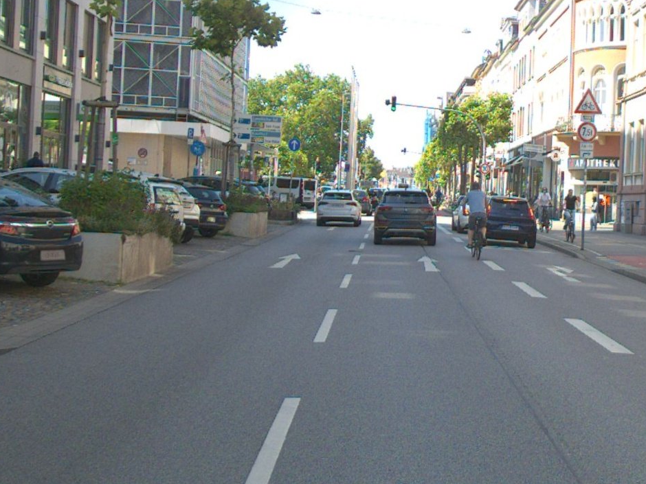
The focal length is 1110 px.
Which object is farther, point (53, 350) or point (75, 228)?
point (75, 228)

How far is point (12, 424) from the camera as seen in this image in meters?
7.58

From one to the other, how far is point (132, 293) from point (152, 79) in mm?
54672

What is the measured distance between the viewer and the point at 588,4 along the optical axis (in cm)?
6282

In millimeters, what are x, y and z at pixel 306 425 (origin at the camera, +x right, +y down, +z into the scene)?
(-101, 1146, 7405)

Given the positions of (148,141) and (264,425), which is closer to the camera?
(264,425)

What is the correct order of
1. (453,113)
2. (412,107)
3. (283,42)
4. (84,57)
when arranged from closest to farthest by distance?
(283,42) → (84,57) → (412,107) → (453,113)

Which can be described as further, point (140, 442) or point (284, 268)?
point (284, 268)

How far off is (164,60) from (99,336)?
59520mm

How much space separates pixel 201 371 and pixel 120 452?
114 inches

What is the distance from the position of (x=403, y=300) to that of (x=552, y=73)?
5967 centimetres

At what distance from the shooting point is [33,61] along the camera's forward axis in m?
41.1

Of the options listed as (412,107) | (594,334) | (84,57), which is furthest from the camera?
(412,107)

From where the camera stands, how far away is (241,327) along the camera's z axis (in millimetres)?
12823

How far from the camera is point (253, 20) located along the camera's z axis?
3507 centimetres

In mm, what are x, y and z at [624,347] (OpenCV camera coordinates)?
(3198, 1079, 11593)

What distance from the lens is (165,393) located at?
868cm

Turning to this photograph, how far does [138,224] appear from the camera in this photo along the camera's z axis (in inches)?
723

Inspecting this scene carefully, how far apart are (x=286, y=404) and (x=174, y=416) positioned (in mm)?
828

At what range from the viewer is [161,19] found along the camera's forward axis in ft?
229

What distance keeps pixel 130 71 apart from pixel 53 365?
202 feet

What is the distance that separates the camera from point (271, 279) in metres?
18.9

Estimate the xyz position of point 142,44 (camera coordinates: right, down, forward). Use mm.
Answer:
(-10979, -11577, 69497)
